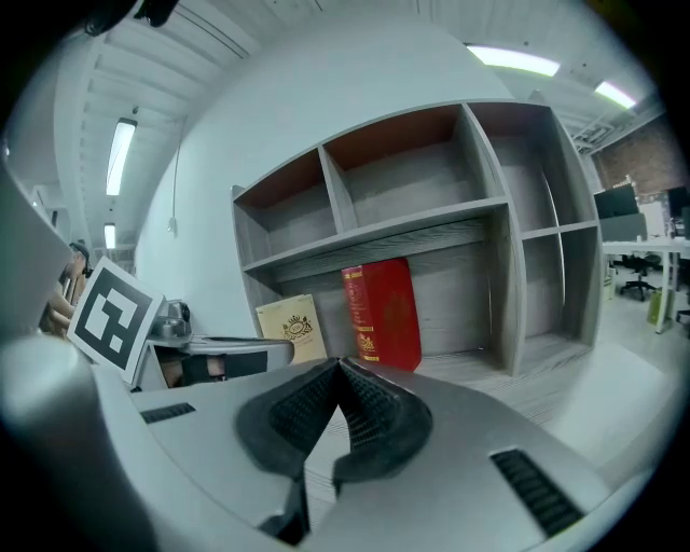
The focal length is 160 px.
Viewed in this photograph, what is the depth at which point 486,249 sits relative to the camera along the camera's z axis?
0.984ft

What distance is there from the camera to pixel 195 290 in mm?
784

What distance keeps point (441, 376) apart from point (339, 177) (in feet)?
1.65

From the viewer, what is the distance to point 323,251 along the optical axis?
39.5 centimetres

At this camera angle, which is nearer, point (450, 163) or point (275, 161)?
point (450, 163)

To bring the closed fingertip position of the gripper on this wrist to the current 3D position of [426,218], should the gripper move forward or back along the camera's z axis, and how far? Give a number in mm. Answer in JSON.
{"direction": "forward", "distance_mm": 135}

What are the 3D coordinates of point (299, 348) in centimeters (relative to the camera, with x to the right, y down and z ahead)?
(-12.6, 20.1, 41.8)

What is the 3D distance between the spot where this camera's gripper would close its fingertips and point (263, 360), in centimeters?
5.9

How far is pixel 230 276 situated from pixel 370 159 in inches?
27.26

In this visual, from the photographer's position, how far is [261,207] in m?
0.48

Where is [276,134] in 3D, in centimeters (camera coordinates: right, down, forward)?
(-25.7, -53.5, 47.3)

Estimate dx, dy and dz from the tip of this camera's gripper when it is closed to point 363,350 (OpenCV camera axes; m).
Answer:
(0.041, 0.082, 0.170)

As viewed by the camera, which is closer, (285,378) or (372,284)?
(285,378)

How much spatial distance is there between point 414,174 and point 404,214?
10.7cm

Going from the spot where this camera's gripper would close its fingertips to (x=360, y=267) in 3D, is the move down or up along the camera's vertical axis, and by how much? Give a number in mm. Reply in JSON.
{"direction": "up", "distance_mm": 66}

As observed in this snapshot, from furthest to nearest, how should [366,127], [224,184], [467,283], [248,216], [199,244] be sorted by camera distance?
[199,244] → [224,184] → [248,216] → [467,283] → [366,127]

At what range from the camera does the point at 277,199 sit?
470mm

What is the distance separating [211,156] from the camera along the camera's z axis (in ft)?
2.06

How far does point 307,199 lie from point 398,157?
0.909 feet

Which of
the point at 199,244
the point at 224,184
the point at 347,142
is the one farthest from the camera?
the point at 199,244

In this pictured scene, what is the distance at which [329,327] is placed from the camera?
48.3 centimetres

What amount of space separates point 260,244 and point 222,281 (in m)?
0.37

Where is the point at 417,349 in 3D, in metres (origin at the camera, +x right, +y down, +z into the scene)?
(0.179, 0.182, 0.361)

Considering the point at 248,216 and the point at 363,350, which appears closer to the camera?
the point at 363,350

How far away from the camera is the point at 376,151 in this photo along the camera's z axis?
1.095 ft

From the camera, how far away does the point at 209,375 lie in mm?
92

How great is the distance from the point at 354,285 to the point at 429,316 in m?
0.24
